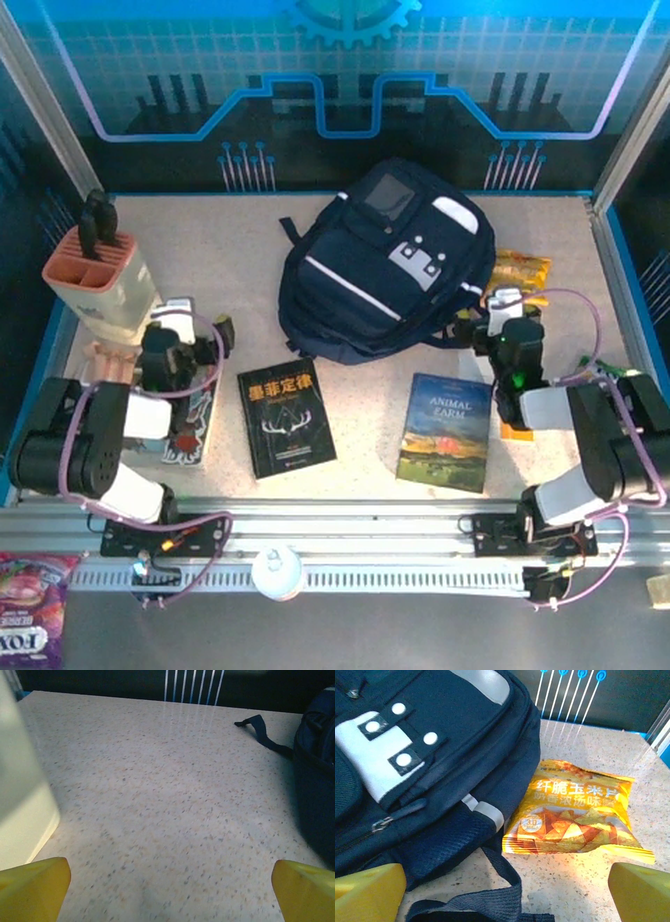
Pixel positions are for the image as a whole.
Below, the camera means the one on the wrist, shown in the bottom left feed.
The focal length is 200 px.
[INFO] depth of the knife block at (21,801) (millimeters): 144
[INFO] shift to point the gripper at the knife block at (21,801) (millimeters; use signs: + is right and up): -106, 4
